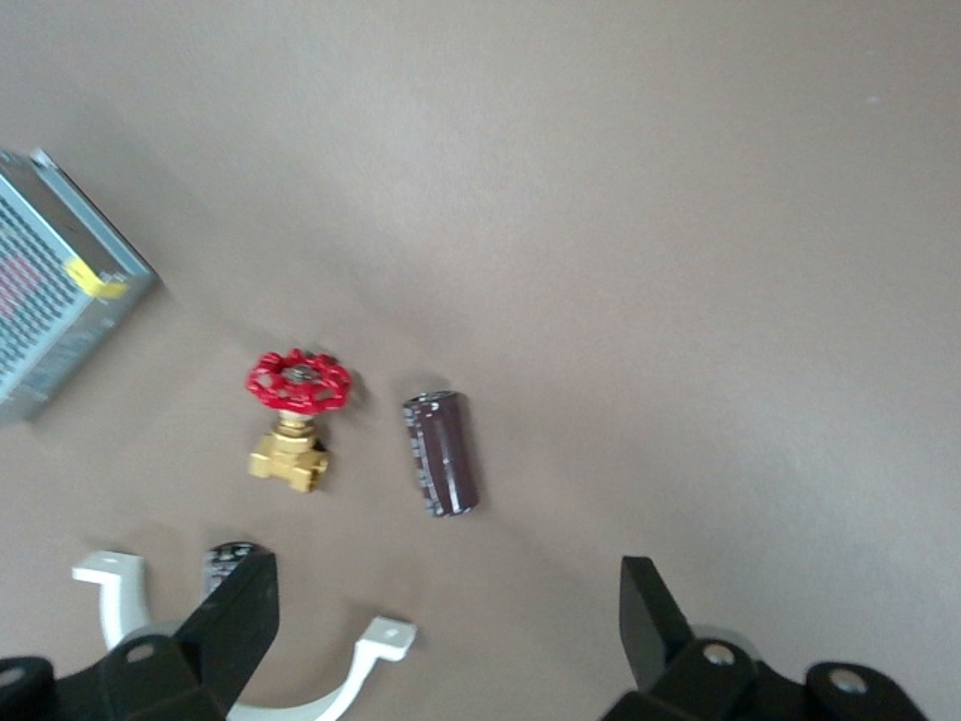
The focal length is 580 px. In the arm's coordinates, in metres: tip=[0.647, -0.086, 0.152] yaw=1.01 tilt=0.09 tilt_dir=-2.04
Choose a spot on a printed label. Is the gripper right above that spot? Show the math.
Printed label: at (15, 286)
Where the gripper would land: (493, 452)
Offset right in the picture ≈ -0.248 m
Offset up in the picture ≈ 0.096 m
Picture right, in the arm's axes = (cos(yaw), sin(yaw)) = (cos(1.01), sin(1.01)) = (0.532, 0.847)
Picture up, in the arm's axes = (-sin(yaw), cos(yaw)) = (-0.847, 0.532)
Move = offset right · picture right + offset up · picture up = -0.248 · (0.532, 0.847) + 0.096 · (-0.847, 0.532) = (-0.213, -0.159) m
Target = tip + move = (0.647, -0.086) + (-0.213, -0.159) = (0.434, -0.245) m
Distance to move = √((-0.213)² + (-0.159)²) = 0.266 m
Lined up (within 0.02 m)? 0.266 ≥ 0.02, so no
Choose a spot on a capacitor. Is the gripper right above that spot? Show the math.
Capacitor: at (442, 454)
Where the gripper would land: (493, 452)
Offset right in the picture ≈ -0.025 m
Offset up in the picture ≈ 0.004 m
Picture right, in the arm's axes = (cos(yaw), sin(yaw)) = (cos(1.01), sin(1.01)) = (0.532, 0.847)
Picture up, in the arm's axes = (-sin(yaw), cos(yaw)) = (-0.847, 0.532)
Move = offset right · picture right + offset up · picture up = -0.025 · (0.532, 0.847) + 0.004 · (-0.847, 0.532) = (-0.017, -0.019) m
Target = tip + move = (0.647, -0.086) + (-0.017, -0.019) = (0.630, -0.105) m
Distance to move = √((-0.017)² + (-0.019)²) = 0.025 m
Lined up (within 0.02 m)? 0.025 ≥ 0.02, so no
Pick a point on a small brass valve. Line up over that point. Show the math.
Small brass valve: at (296, 422)
Where the gripper would land: (493, 452)
Offset right in the picture ≈ -0.103 m
Offset up in the picture ≈ 0.021 m
Picture right, in the arm's axes = (cos(yaw), sin(yaw)) = (cos(1.01), sin(1.01)) = (0.532, 0.847)
Picture up, in the arm's axes = (-sin(yaw), cos(yaw)) = (-0.847, 0.532)
Move = offset right · picture right + offset up · picture up = -0.103 · (0.532, 0.847) + 0.021 · (-0.847, 0.532) = (-0.073, -0.076) m
Target = tip + move = (0.647, -0.086) + (-0.073, -0.076) = (0.574, -0.162) m
Distance to move = √((-0.073)² + (-0.076)²) = 0.105 m
Lined up before the move (within 0.02 m)? 0.105 ≥ 0.02, so no
